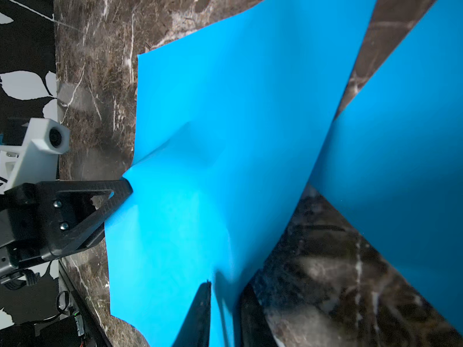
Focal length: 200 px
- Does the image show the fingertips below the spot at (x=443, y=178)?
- Yep.
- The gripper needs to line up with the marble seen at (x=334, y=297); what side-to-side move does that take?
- Right 5.2 cm.
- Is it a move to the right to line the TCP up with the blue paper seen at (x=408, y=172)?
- Yep.
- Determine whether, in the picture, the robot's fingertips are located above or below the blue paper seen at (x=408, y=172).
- Below.
